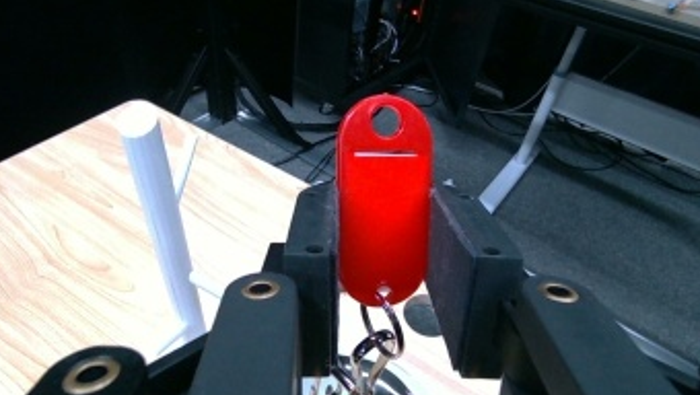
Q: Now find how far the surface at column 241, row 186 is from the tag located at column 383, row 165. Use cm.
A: 48.9
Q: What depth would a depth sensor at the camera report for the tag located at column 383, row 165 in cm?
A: 10.6
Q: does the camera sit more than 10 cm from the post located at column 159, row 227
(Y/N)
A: Y
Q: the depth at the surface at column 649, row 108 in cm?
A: 136.2
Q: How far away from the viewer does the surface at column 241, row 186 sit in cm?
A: 57.2
